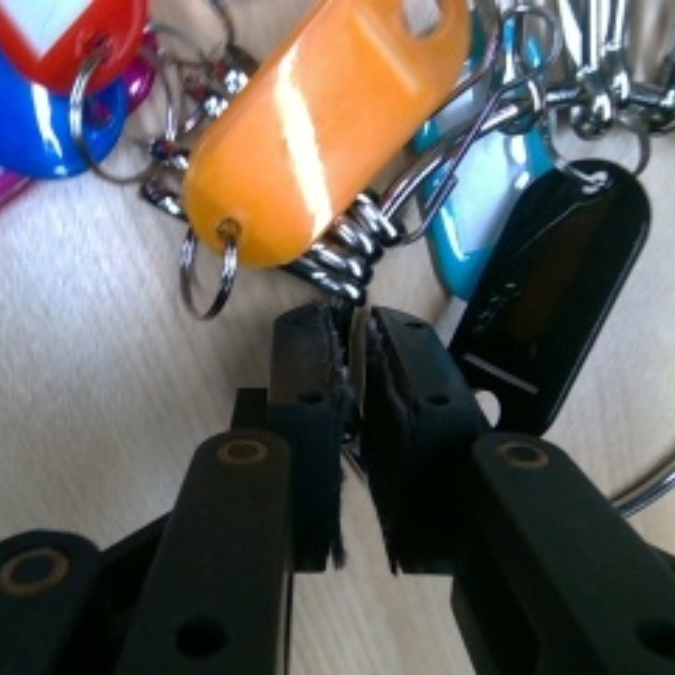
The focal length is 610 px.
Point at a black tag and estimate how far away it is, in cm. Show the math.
Position in the image: (572, 237)
Opposite edges: (495, 392), (611, 163)
Apparent span = sqrt((611 - 495)^2 + (392 - 163)^2) = 257 px
Real span ≈ 4.2 cm
Depth = focal length * real span / apparent span = 610 * 4.2 / 257 = 10.0 cm
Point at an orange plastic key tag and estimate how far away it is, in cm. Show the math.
Position in the image: (330, 111)
Opposite edges: (267, 59), (381, 164)
Apparent span = sqrt((381 - 267)^2 + (164 - 59)^2) = 155 px
Real span ≈ 2.2 cm
Depth = focal length * real span / apparent span = 610 * 2.2 / 155 = 8.7 cm
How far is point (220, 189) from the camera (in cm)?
8.8
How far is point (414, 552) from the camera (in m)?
0.082
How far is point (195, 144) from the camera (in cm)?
8.9
